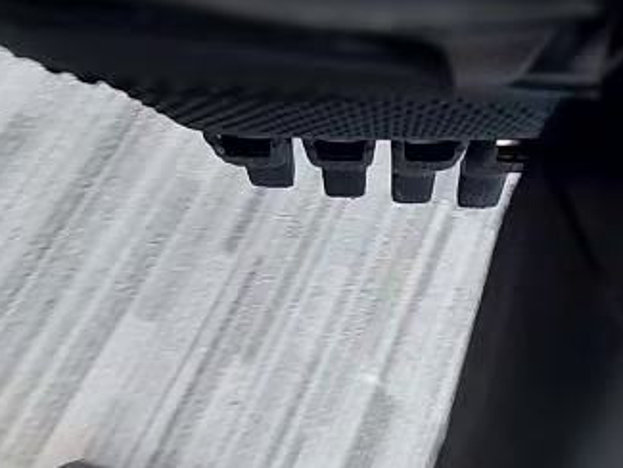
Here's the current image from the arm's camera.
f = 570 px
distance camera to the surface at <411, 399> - 66.1 cm
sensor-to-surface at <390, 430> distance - 64.5 cm
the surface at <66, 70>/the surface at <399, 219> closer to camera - The surface at <66, 70>
